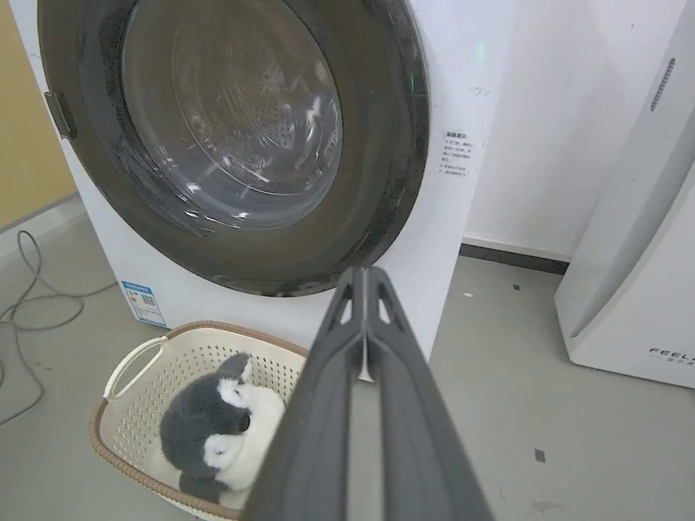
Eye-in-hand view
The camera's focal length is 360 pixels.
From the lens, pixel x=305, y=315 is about 0.596 m away.
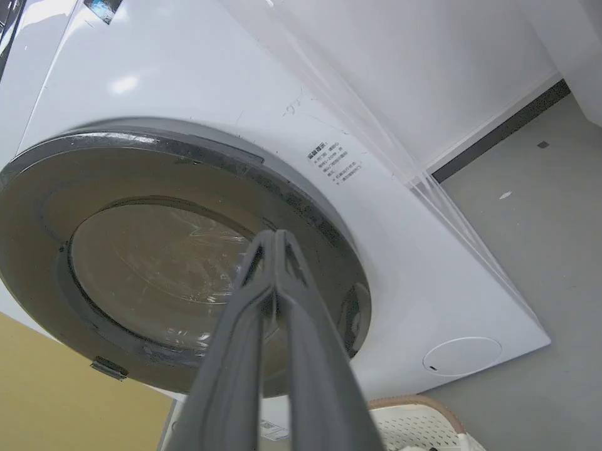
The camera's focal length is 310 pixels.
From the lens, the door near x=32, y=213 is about 0.310 m away.
